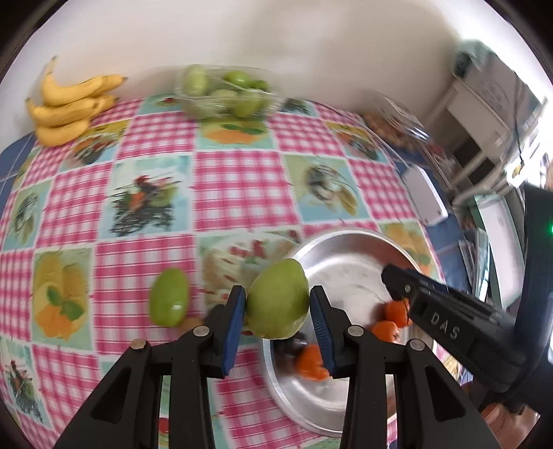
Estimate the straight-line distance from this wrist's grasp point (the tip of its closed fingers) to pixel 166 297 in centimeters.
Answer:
9.5

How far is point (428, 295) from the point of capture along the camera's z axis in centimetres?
9.0

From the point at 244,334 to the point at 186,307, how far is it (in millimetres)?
61

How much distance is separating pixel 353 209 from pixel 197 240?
21.5 centimetres

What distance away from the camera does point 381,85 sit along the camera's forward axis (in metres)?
0.390

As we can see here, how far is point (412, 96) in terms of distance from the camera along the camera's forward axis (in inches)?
16.26

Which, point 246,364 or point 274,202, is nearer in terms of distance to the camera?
point 246,364

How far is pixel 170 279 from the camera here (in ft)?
0.543

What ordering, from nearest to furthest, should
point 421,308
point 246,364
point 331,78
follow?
1. point 421,308
2. point 246,364
3. point 331,78

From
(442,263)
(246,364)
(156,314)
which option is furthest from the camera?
(442,263)

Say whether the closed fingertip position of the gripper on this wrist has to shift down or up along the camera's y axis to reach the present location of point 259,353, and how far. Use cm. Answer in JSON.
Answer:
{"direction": "down", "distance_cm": 6.0}

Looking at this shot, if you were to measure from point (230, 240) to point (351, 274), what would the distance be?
148 millimetres

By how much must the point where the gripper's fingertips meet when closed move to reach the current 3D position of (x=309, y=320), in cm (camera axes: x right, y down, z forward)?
(3.6, 5.2, 7.7)

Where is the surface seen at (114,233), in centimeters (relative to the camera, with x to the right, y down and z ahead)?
(-18.3, -0.5, 19.1)

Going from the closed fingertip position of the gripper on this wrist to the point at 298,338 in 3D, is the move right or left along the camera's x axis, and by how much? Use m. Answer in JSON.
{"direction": "right", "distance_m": 0.021}

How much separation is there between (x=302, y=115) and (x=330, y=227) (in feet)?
0.853

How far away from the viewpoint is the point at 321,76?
0.367m

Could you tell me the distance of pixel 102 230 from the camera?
0.613 feet

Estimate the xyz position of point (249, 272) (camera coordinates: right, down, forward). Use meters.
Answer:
(-0.027, 0.036, 0.216)

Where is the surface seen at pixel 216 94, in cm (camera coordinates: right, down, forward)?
(-9.3, -22.7, 27.0)

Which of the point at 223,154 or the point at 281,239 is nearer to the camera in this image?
the point at 281,239

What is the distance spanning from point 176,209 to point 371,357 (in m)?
0.233

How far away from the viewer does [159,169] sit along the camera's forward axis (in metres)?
0.239

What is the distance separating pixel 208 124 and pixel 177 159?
9.4 cm

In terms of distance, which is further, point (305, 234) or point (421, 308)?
point (305, 234)

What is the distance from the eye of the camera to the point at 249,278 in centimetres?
21.2

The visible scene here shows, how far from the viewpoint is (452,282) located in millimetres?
291
